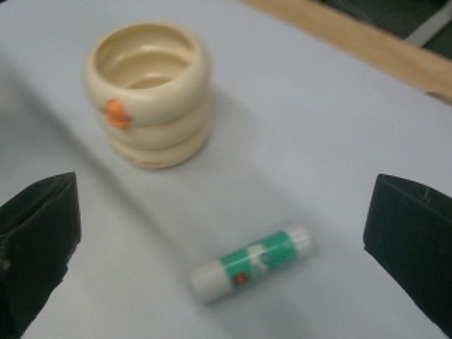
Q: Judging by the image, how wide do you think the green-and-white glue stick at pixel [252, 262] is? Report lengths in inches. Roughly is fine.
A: I'd put it at 1 in.
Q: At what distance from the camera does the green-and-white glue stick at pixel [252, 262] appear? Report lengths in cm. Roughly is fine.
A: The camera is 23 cm from the green-and-white glue stick at pixel [252, 262].
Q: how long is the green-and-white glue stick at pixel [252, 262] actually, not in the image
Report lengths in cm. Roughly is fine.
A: About 10 cm.
